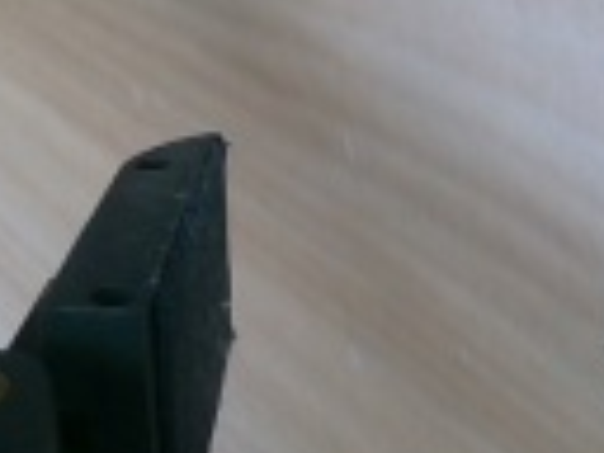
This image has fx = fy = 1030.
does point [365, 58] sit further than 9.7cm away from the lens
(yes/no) yes
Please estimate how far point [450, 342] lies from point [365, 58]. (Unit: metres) Somewhere around 0.062m.
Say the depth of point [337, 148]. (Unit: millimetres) 216mm or so.
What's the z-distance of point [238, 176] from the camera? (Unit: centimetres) Approximately 21.6cm.
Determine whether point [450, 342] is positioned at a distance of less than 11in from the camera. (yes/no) yes
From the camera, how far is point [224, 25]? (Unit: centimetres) Roughly 21.9cm.
